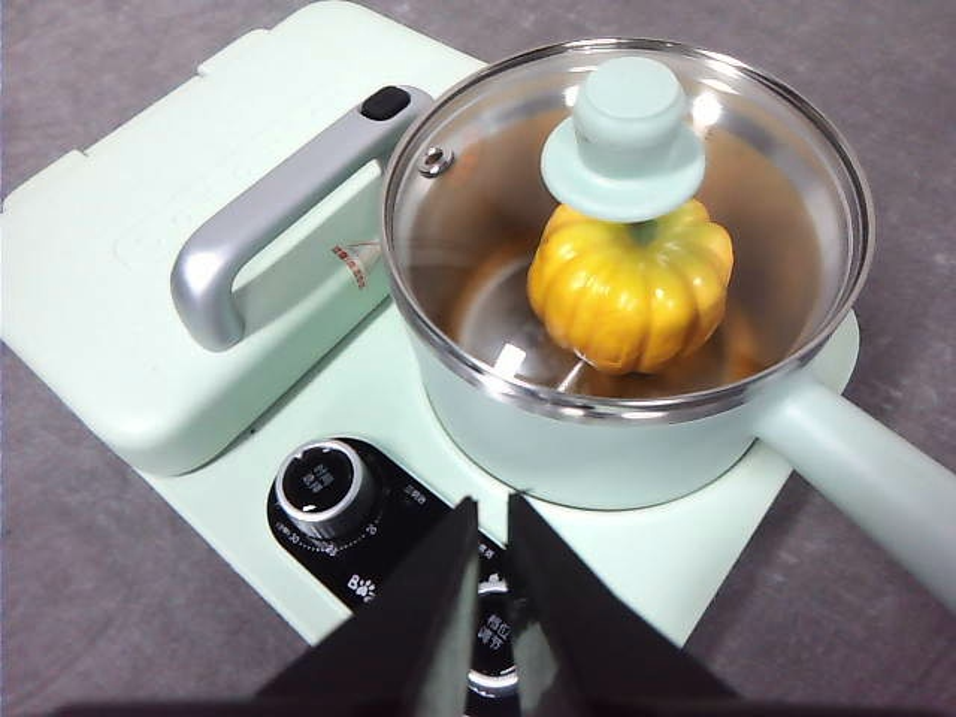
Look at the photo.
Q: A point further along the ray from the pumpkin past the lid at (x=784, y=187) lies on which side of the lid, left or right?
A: right
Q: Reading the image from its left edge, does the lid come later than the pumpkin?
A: yes
